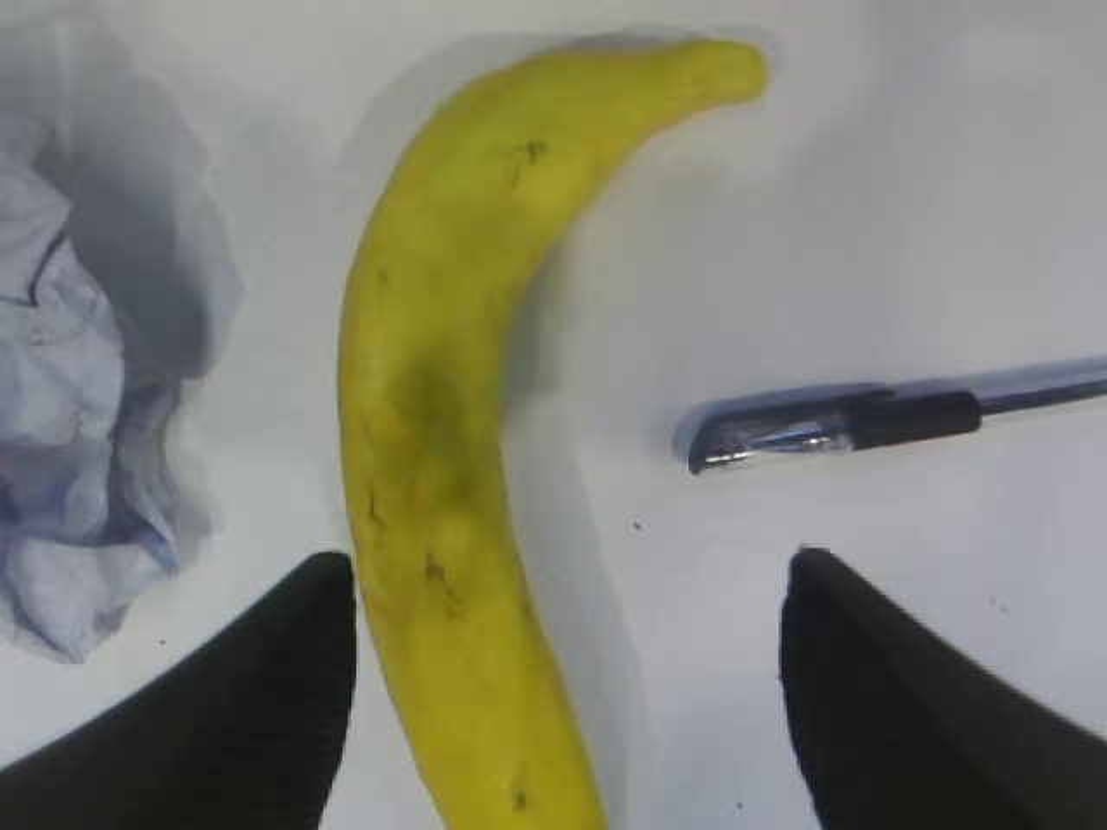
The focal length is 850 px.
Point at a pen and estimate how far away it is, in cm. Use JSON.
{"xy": [886, 415], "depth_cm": 19.3}
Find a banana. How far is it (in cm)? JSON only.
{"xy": [486, 189], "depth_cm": 15.4}
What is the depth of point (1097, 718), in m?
0.211
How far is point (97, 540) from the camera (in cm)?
16.5
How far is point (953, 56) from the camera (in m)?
0.195
